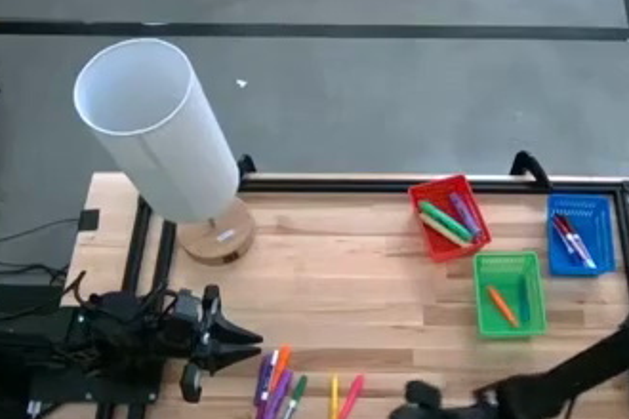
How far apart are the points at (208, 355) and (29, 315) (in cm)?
26.6
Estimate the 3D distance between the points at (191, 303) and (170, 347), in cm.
7.7
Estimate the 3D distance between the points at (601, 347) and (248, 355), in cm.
48.7
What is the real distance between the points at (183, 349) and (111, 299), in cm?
12.2
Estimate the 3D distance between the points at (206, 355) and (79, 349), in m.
0.174
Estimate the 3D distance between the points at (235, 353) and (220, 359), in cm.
2.8
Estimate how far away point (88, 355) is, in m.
0.847
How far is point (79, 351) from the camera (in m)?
0.833
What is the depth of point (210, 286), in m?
0.920
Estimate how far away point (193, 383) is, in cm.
80.9
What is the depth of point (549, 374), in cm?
74.6
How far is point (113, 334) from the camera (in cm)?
78.7
